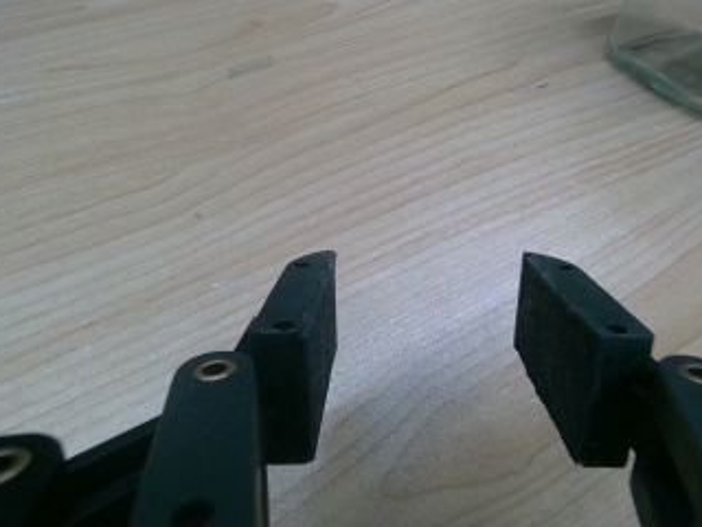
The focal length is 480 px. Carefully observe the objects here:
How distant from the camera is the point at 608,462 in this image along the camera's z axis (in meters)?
0.073

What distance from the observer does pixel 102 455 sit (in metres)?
0.065

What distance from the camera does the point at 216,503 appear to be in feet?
0.157

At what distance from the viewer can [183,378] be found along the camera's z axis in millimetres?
69

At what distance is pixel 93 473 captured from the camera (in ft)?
0.207

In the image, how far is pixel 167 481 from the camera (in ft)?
0.165

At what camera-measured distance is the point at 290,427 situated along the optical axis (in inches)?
3.17

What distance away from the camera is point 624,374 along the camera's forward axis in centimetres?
6.9

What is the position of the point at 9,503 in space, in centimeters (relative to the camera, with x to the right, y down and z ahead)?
(-3.5, 2.5, 5.1)

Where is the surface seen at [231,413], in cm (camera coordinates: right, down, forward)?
(-1.5, 1.8, 6.0)

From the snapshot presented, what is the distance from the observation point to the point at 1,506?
51 millimetres
